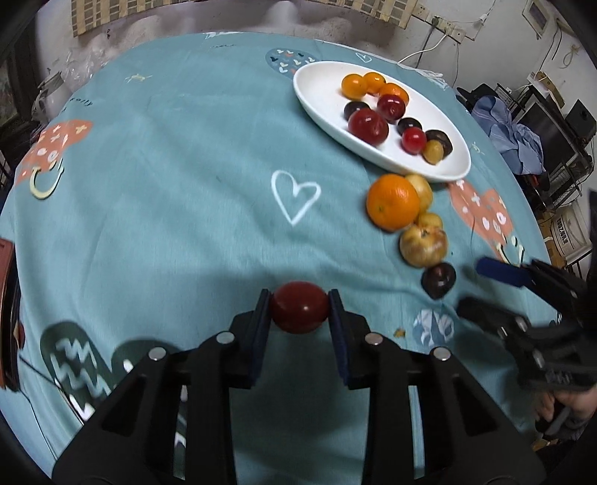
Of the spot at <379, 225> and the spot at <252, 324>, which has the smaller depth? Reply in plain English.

Of the two, the spot at <379, 225> and the spot at <252, 324>, the one nearest the camera is the spot at <252, 324>.

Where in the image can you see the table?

<167, 187>

